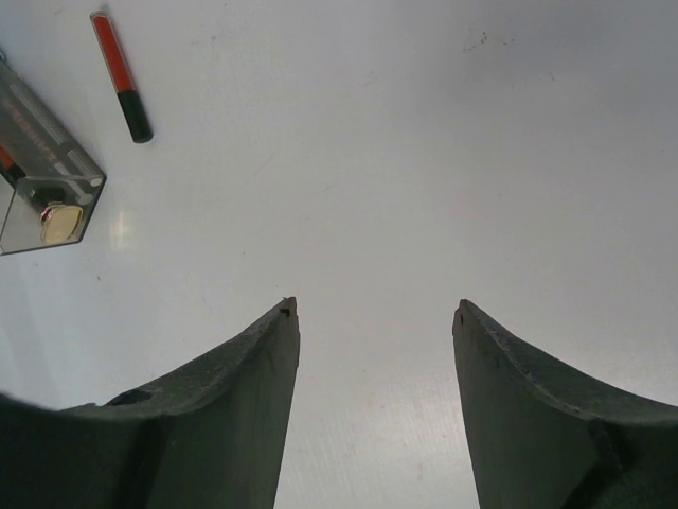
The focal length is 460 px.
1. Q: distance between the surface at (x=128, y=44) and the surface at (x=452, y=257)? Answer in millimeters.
300 mm
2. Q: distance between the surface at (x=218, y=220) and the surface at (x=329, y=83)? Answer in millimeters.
131 mm
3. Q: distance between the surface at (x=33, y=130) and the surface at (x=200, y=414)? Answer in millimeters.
425 mm
